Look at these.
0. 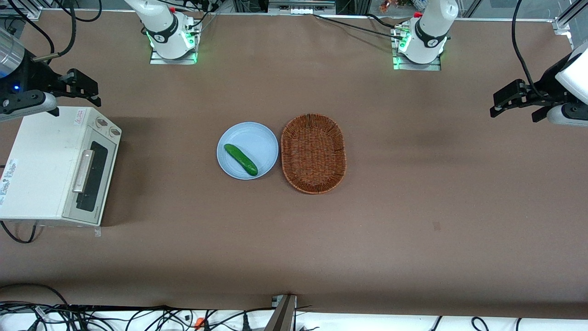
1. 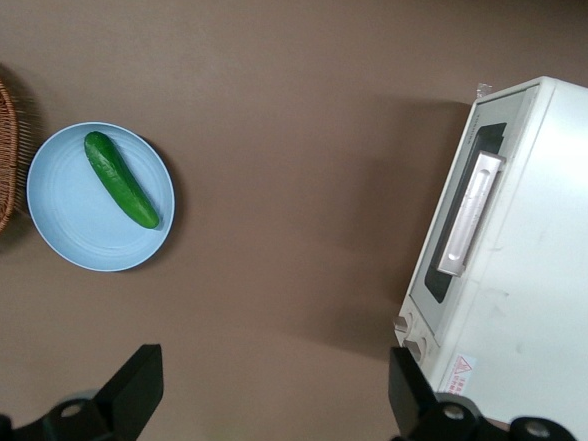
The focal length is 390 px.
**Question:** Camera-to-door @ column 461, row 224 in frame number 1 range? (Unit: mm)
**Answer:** 398 mm

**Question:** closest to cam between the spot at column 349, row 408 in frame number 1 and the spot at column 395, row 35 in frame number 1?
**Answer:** the spot at column 395, row 35 in frame number 1

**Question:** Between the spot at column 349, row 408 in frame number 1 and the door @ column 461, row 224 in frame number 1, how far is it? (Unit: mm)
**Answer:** 415 mm

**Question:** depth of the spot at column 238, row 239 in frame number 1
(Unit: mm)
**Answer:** 613 mm

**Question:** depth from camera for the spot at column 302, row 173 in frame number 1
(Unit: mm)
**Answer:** 589 mm

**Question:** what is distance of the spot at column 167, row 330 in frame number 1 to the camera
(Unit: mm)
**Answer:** 647 mm

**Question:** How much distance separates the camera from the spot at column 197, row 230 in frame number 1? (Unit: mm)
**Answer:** 614 mm

